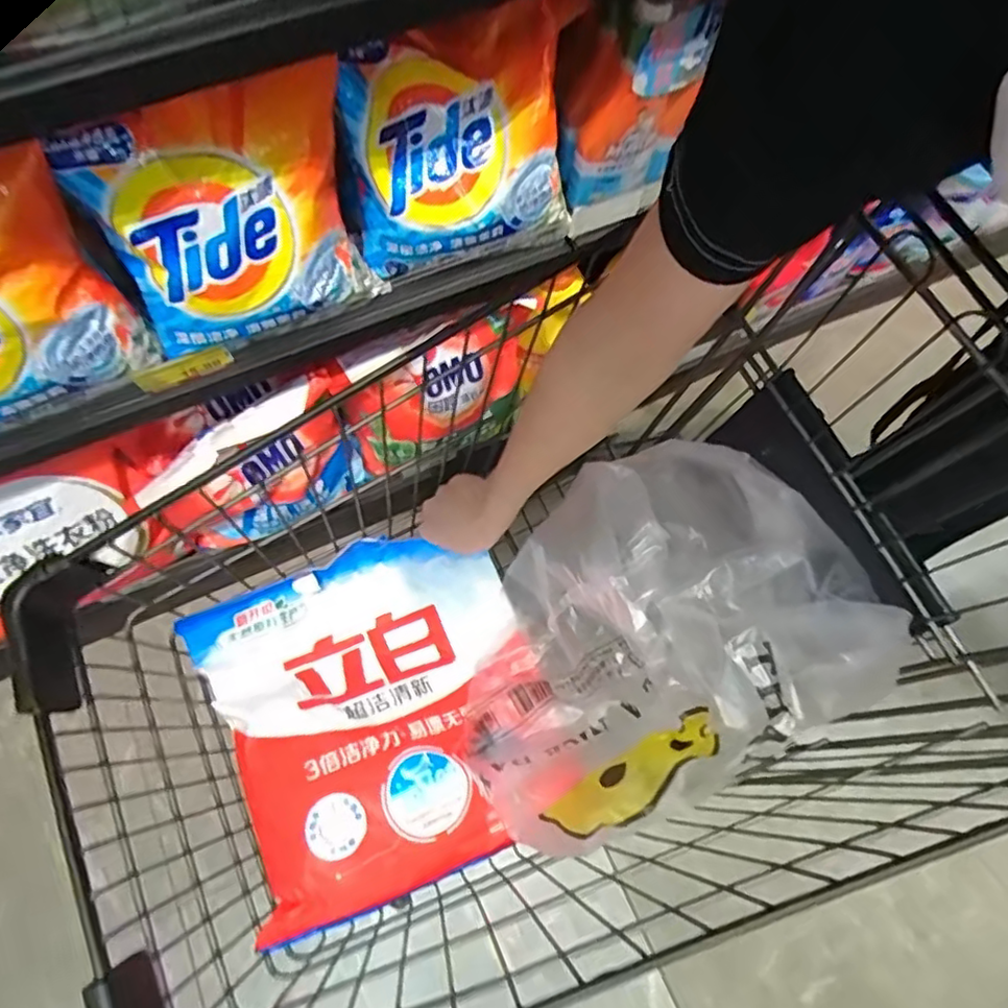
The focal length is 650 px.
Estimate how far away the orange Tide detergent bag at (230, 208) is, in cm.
55.1
